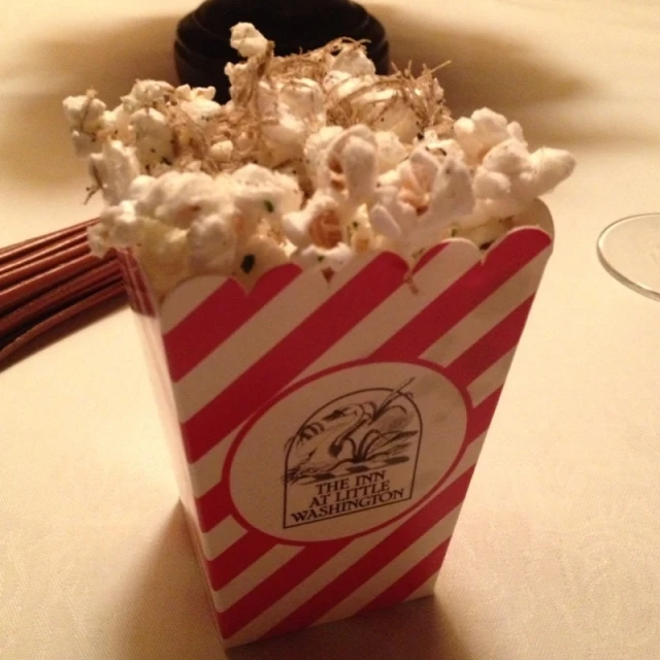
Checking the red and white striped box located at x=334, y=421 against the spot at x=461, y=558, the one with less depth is the red and white striped box located at x=334, y=421.
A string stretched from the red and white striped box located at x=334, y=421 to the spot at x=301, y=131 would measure 63 mm.
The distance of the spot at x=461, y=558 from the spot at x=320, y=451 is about 78 mm.
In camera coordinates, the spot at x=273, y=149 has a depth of 220 mm.
